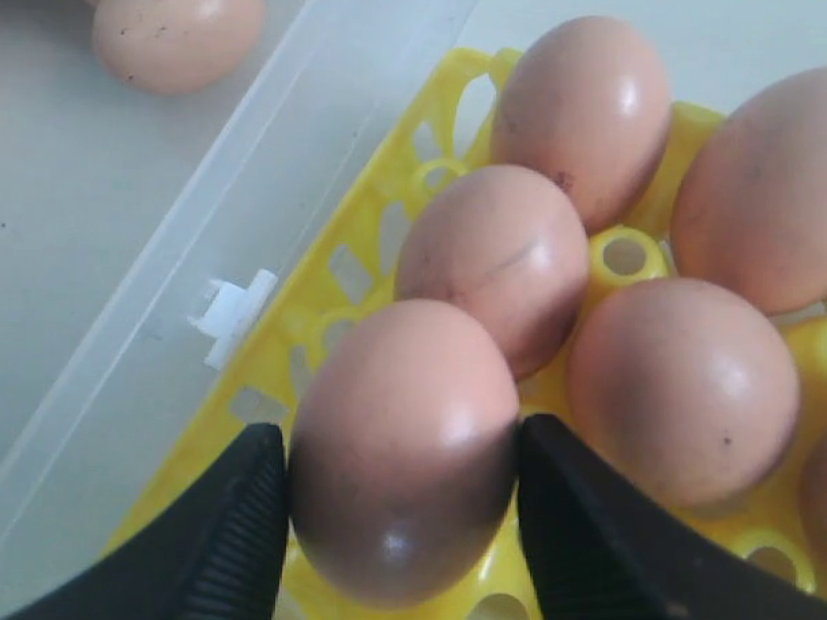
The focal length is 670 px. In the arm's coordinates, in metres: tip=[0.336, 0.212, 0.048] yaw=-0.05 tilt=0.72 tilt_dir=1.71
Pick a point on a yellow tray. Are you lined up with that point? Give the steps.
Yellow tray: pixel (316, 341)
Where the gripper would land if it went straight down: (400, 471)
Error right in the image ≈ -0.024 m
Error up in the image ≈ 0.031 m
Image right, in the arm's axes = (cos(yaw), sin(yaw)) = (cos(-0.05), sin(-0.05)) = (0.999, -0.050)
Image up, in the arm's axes = (-sin(yaw), cos(yaw)) = (0.050, 0.999)
Move = error right × image right + error up × image up = -0.024 × (0.999, -0.050) + 0.031 × (0.050, 0.999) = (-0.022, 0.032) m
Target = tip + move = (0.336, 0.212) + (-0.022, 0.032) = (0.314, 0.244) m
Length of the move = √((-0.022)² + 0.032²) = 0.039 m
Lined up (within 0.02 m)? 0.039 ≥ 0.02, so no
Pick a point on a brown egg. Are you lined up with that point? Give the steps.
Brown egg: pixel (403, 391)
Where the gripper would land if it went straight down: (400, 471)
Error right in the image ≈ 0.002 m
Error up in the image ≈ 0.010 m
Image right, in the arm's axes = (cos(yaw), sin(yaw)) = (cos(-0.05), sin(-0.05)) = (0.999, -0.050)
Image up, in the arm's axes = (-sin(yaw), cos(yaw)) = (0.050, 0.999)
Move = error right × image right + error up × image up = 0.002 × (0.999, -0.050) + 0.010 × (0.050, 0.999) = (0.002, 0.010) m
Target = tip + move = (0.336, 0.212) + (0.002, 0.010) = (0.338, 0.222) m
Length of the move = √(0.002² + 0.010²) = 0.010 m
Lined up (within 0.02 m)? 0.010 < 0.02, so yes
